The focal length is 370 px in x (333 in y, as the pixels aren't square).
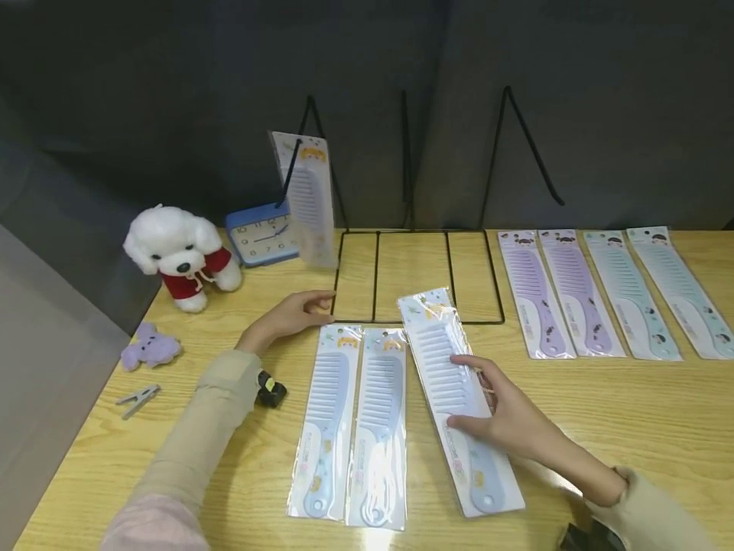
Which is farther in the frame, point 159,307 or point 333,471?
point 159,307

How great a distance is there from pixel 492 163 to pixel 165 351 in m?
0.549

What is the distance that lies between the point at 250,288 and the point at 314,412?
0.259 m

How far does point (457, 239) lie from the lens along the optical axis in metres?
0.660

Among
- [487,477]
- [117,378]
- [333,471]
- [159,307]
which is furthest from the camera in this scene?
[159,307]

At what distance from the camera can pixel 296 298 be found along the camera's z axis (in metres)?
0.526

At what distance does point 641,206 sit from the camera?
1.902 ft

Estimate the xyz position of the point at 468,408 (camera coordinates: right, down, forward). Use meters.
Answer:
(0.106, 0.155, 0.394)

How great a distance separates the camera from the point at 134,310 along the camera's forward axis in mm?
586

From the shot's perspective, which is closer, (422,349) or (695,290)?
(422,349)

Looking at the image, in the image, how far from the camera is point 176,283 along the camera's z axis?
580mm

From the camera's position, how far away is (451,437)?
1.298 ft

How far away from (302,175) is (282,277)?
24.4 centimetres

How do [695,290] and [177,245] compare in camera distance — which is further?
[695,290]

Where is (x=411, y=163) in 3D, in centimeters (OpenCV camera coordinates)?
(6.4, -17.8, 53.3)

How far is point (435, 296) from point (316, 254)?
0.216m

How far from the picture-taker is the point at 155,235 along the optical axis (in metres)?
0.475

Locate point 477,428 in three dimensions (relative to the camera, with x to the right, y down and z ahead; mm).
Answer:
(108, 166, 368)

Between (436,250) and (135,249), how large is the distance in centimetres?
45.1

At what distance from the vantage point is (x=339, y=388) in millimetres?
492

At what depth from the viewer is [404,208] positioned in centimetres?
64.5

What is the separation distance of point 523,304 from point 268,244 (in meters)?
0.422

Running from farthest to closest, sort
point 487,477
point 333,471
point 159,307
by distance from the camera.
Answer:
point 159,307
point 333,471
point 487,477
